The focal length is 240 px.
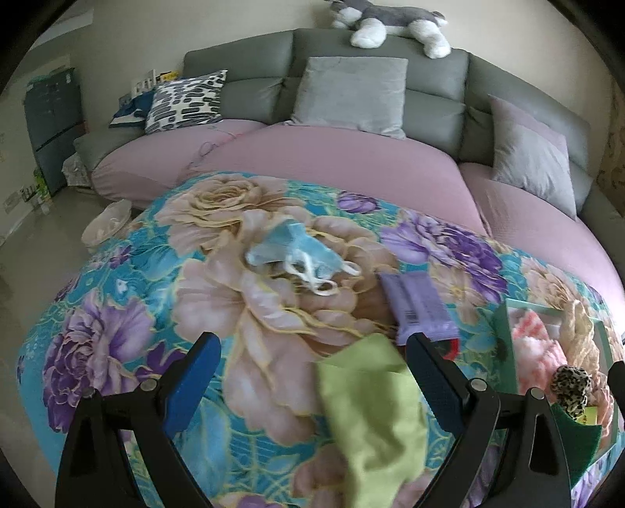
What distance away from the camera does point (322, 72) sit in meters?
0.668

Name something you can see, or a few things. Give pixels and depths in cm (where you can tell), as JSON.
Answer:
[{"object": "red tape ring", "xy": [450, 348]}, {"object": "floral blanket", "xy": [242, 312], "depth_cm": 22.6}, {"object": "lime green cloth", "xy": [370, 410], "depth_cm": 16.0}, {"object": "pale bowl", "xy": [105, 227]}, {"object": "blue face mask", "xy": [297, 250], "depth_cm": 22.0}, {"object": "purple packet", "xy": [418, 309], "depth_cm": 20.5}]

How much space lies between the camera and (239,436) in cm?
15.1

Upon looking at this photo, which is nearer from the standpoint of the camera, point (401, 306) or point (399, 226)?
point (401, 306)

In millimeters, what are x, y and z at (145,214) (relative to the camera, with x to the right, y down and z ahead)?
(-289, -95, 339)

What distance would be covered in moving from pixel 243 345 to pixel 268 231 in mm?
156

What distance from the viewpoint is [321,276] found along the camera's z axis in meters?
0.251

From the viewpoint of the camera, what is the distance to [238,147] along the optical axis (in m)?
0.575

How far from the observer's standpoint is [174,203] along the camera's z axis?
14.09 inches

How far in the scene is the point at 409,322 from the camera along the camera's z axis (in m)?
0.194

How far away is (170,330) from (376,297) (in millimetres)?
216

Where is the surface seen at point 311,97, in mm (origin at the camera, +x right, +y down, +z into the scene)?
(-1, -596, 683)

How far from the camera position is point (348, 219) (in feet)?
1.104

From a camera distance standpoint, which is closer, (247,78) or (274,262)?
(274,262)

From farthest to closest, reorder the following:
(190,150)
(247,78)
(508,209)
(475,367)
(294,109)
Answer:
(247,78) → (294,109) → (190,150) → (508,209) → (475,367)

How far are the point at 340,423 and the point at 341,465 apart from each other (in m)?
0.038

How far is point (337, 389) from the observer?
0.178 m

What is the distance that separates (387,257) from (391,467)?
23.1 centimetres
